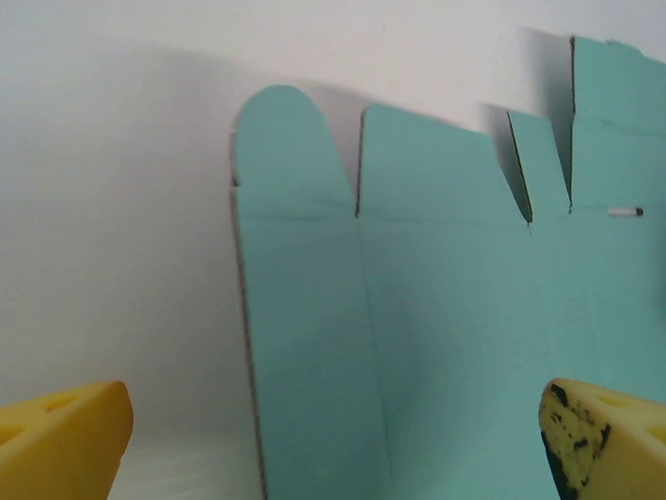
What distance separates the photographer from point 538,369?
17.8 centimetres

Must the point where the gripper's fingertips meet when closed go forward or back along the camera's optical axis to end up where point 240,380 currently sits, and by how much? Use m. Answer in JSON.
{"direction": "forward", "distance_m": 0.032}

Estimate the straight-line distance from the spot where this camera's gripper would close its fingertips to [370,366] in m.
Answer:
0.051

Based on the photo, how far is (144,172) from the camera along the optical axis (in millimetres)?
122

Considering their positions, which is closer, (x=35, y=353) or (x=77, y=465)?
(x=77, y=465)

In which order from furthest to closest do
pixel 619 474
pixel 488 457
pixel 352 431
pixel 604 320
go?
pixel 604 320 > pixel 488 457 > pixel 352 431 > pixel 619 474

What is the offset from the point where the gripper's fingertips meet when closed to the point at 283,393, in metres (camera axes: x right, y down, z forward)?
(-0.016, 0.010, 0.035)

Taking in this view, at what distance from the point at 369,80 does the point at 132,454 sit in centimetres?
15.1

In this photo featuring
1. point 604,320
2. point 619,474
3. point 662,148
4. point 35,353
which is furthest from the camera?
point 662,148

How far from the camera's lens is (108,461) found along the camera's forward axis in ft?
0.284

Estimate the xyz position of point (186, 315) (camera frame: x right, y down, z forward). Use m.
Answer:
(-0.042, 0.019, 0.121)

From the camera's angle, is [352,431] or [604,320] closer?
[352,431]

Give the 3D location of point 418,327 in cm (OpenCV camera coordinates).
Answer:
(3.4, 2.9, 15.3)

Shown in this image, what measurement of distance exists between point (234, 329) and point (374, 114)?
0.096 metres

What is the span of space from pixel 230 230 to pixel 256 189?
1.6 cm

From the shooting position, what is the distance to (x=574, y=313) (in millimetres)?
195

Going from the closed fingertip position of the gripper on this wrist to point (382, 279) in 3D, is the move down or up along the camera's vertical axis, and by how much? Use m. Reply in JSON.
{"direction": "up", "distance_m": 0.024}

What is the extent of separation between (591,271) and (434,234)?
10.2cm

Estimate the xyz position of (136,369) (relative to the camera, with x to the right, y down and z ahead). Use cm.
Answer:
(-5.4, 3.3, 11.3)

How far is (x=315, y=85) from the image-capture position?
0.151 metres

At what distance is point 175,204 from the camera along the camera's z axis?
0.124 metres

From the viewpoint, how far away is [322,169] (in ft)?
0.478

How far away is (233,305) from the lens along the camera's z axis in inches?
5.00

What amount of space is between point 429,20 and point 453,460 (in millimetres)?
183

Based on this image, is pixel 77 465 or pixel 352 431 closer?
pixel 77 465

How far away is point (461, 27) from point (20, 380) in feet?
0.701

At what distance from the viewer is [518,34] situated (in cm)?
20.6
